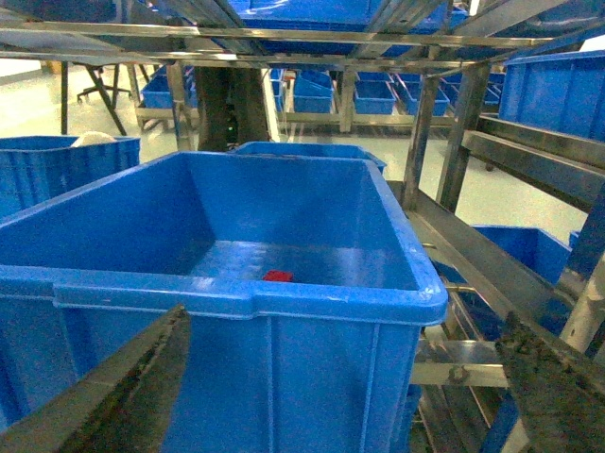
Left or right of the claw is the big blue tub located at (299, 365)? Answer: left
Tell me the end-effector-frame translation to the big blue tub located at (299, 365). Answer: Left by 0.019 metres; down by 0.133 metres; forward by 0.100 metres
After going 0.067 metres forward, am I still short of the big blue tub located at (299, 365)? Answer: Yep
